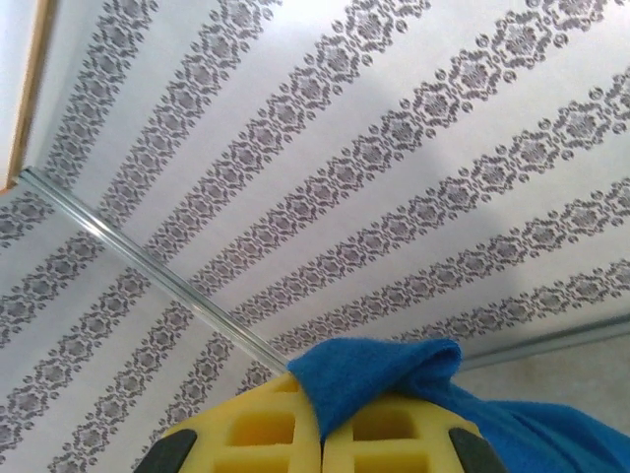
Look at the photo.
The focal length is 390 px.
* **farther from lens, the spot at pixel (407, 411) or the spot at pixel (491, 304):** The spot at pixel (491, 304)
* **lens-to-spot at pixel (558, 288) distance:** 64.8 centimetres
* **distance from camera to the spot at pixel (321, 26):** 50.2 centimetres
